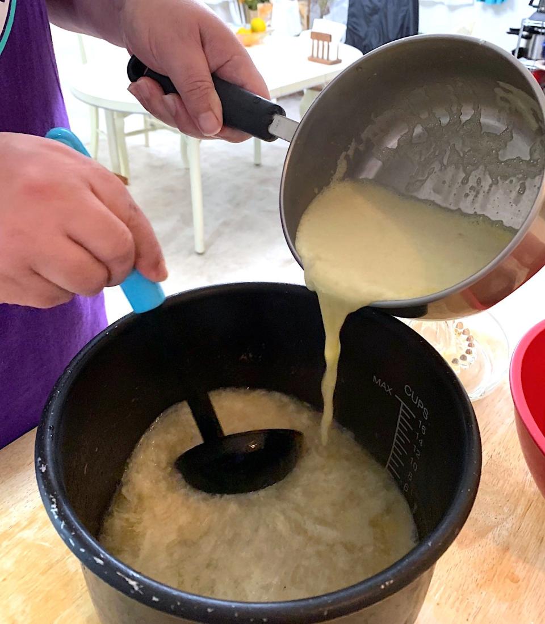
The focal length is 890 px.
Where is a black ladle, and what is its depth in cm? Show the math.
Pixel: (217, 447)
Edge pixels: (142, 314), (262, 487)
Apparent size = sqrt((262 - 142)^2 + (487 - 314)^2) = 211 px
Physical size: about 13.4 cm
Depth = focal length * physical size / apparent size = 890 * 13.4 / 211 = 56.5 cm
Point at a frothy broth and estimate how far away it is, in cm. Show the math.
Pixel: (262, 523)
Edge pixels: (112, 506), (412, 518)
Apparent size = sqrt((412 - 112)^2 + (518 - 506)^2) = 300 px
Physical size: about 18.2 cm
Depth = focal length * physical size / apparent size = 890 * 18.2 / 300 = 54.0 cm
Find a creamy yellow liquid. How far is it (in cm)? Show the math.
Pixel: (383, 255)
Edge pixels: (308, 287), (482, 216)
Apparent size = sqrt((482 - 308)^2 + (287 - 216)^2) = 188 px
Physical size: about 11.3 cm
Depth = focal length * physical size / apparent size = 890 * 11.3 / 188 = 53.5 cm
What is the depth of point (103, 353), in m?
0.502
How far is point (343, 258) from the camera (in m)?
0.541
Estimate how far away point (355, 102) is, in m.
0.548
